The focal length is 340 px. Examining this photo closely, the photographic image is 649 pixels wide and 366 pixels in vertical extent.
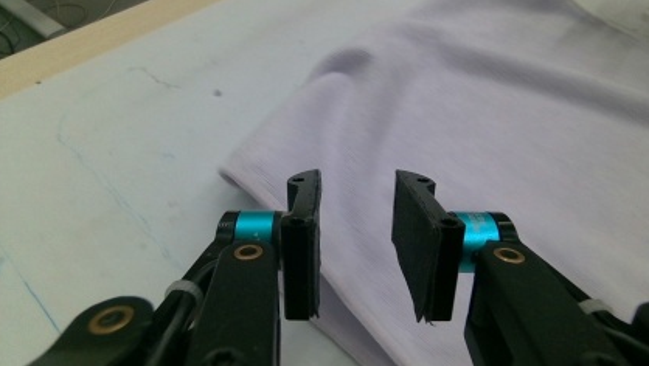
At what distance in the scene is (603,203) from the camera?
0.200m

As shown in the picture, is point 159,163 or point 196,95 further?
point 196,95

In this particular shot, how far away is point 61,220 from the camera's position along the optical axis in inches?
6.89

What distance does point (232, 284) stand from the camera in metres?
0.061

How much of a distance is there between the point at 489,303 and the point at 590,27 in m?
0.363

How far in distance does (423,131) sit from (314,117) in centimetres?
7.3

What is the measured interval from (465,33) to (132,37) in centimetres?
27.4

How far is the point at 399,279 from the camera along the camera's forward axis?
169 mm

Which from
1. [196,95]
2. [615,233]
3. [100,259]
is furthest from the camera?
[196,95]

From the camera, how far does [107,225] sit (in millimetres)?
175

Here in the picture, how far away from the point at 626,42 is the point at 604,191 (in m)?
0.185

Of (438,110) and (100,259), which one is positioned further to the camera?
(438,110)

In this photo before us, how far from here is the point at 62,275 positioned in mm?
160

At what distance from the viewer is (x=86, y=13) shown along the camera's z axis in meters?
1.324

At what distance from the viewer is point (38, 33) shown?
1187mm

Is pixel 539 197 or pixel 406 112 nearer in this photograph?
pixel 539 197

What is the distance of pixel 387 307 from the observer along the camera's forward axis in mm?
162

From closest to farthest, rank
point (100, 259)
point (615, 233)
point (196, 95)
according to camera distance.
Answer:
point (100, 259) < point (615, 233) < point (196, 95)

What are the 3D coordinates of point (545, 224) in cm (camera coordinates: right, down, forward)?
(12.6, 2.3, 19.0)

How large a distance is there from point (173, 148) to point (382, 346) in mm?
161

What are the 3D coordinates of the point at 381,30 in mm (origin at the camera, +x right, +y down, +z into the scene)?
(48, -129, 283)

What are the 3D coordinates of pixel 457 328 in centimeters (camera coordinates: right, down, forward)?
(6.3, 6.9, 15.8)

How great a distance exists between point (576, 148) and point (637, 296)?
97 millimetres
